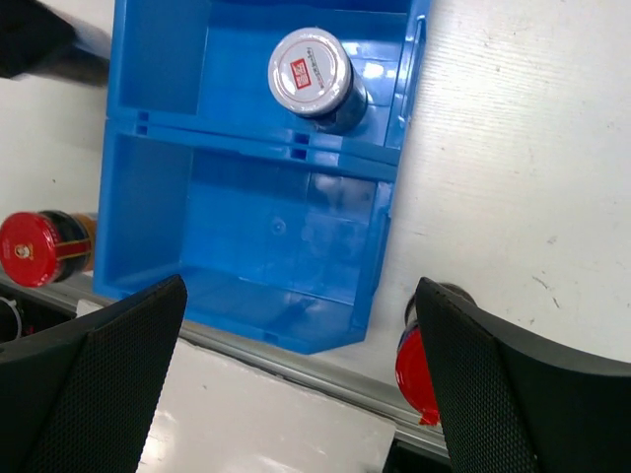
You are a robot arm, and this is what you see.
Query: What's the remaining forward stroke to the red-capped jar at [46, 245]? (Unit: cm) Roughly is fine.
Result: about 12cm
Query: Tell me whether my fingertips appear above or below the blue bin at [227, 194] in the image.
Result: below
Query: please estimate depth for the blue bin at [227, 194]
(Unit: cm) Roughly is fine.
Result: about 41cm
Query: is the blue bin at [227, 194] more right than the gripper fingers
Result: no
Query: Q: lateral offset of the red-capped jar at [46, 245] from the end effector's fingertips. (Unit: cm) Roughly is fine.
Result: 22cm left
